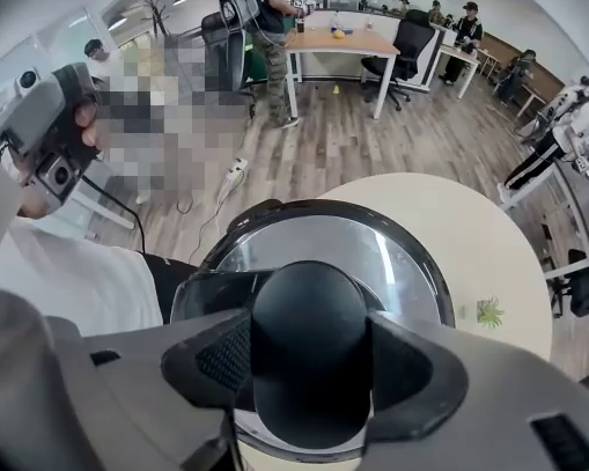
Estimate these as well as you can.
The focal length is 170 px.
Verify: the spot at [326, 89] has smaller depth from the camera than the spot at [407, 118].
no

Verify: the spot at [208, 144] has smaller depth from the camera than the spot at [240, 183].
no

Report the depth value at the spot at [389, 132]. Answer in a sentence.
The depth is 152 cm.

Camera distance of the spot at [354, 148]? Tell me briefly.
147 cm, roughly.

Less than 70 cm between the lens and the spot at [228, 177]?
no

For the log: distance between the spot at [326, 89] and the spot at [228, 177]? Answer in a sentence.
My estimate is 188 cm.

